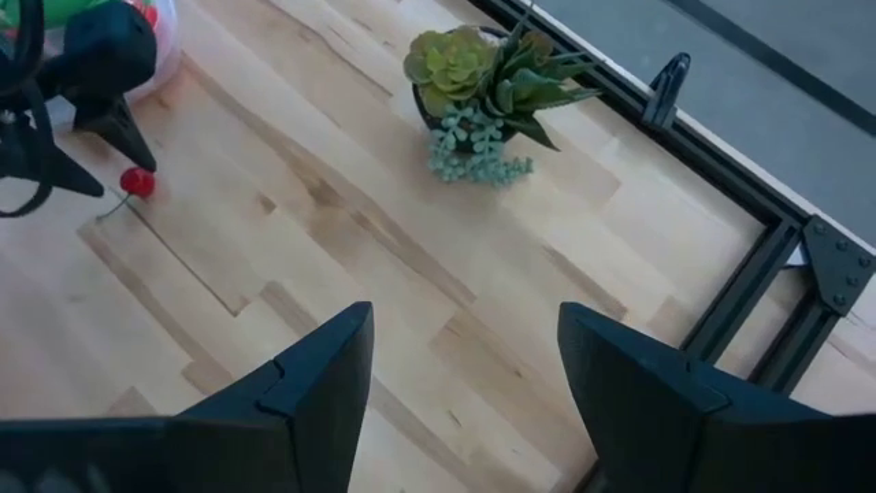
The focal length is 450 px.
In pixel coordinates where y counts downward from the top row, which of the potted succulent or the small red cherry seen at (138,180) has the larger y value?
The small red cherry
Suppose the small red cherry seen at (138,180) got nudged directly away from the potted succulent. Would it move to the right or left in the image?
Left
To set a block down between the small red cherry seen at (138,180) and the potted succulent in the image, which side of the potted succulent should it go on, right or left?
Left
